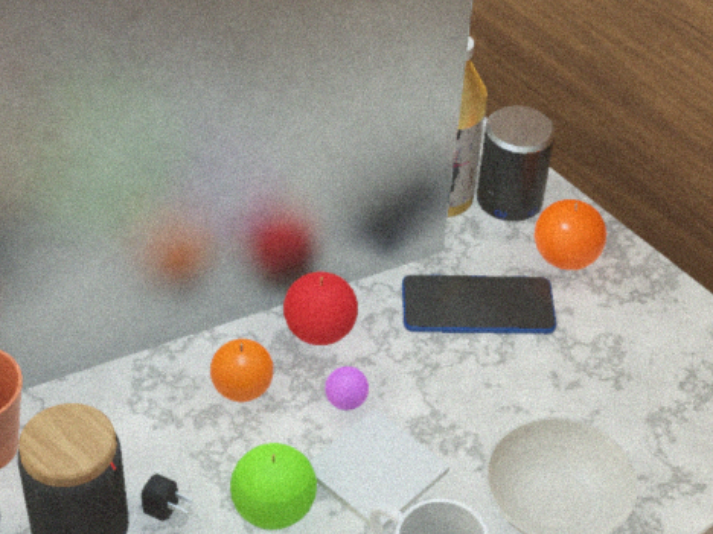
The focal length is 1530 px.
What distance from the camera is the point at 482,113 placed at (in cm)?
157.3

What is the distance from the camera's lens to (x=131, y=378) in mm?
1490

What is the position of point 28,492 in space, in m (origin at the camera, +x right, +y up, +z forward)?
(-0.271, -0.186, 1.281)

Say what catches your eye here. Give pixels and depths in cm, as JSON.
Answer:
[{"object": "phone", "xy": [477, 305], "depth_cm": 156.2}, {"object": "can", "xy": [515, 163], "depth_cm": 159.1}, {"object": "ball", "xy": [346, 388], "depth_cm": 144.3}]

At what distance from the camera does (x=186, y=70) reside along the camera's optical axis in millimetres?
1290

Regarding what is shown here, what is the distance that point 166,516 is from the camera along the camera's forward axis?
4.498 feet

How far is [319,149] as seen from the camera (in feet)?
4.69

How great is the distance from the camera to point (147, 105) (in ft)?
4.26

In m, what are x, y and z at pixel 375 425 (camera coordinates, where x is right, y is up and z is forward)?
(0.018, -0.150, 1.450)

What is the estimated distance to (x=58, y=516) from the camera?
1284 millimetres

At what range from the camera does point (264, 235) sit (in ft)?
4.84

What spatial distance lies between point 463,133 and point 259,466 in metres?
0.44
